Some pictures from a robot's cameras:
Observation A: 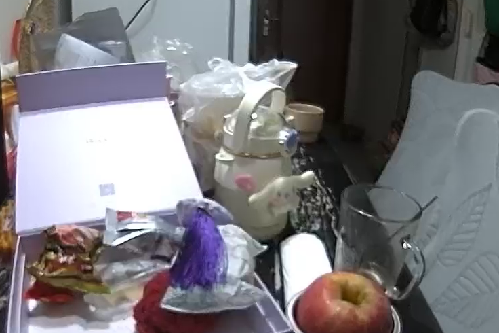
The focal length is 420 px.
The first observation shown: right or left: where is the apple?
right
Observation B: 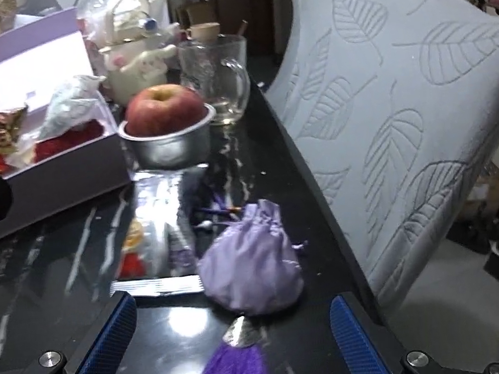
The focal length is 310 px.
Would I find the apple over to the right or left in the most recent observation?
left
